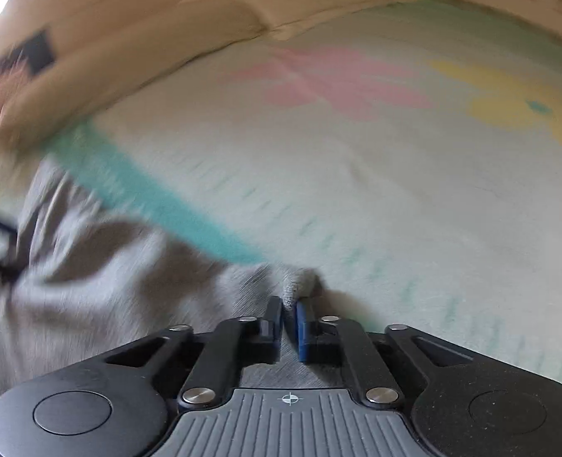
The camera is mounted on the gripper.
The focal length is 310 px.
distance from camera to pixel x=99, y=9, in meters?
Pixel x=99, y=9 sits about 0.509 m away.

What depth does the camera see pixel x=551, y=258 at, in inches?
It's about 6.2 in away.

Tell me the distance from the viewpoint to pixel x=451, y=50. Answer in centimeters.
Looks like 41.5 cm.

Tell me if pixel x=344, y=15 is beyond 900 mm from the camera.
no

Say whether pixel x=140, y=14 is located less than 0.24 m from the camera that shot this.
no

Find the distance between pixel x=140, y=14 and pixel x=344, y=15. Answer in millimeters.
About 474 mm.

